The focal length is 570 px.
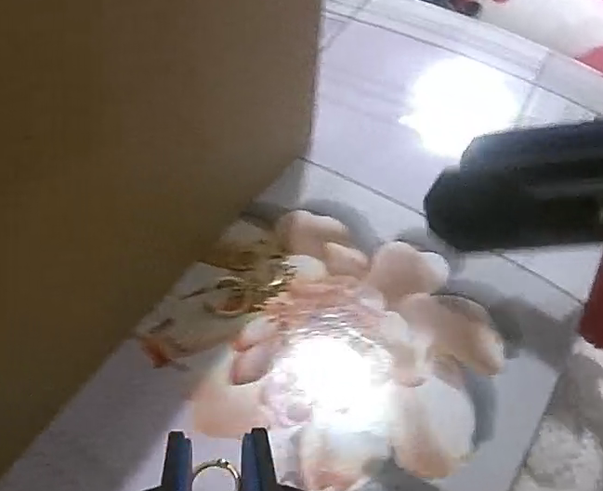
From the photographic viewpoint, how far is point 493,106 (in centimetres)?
24.3

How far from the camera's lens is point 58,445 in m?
0.14

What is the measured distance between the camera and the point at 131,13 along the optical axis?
103 mm

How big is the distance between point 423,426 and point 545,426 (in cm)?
4.8

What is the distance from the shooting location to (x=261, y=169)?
20.0 cm

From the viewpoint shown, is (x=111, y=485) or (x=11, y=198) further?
(x=111, y=485)

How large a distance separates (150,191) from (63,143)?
3.8 cm

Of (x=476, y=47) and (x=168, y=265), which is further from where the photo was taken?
(x=476, y=47)

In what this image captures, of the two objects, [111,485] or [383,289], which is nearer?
[111,485]

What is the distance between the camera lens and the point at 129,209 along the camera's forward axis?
0.445 ft

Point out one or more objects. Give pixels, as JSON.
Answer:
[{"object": "small gold ring", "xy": [212, 485]}]

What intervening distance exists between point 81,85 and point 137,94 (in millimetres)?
18

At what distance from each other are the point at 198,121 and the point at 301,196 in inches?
2.80

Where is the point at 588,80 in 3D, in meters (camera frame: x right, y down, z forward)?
(0.145, -0.085, 0.252)

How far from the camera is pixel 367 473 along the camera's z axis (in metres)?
0.14

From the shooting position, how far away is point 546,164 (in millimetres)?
116

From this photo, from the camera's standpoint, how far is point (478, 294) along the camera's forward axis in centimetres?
18.4

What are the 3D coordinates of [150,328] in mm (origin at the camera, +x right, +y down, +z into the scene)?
(-45, 25, 166)
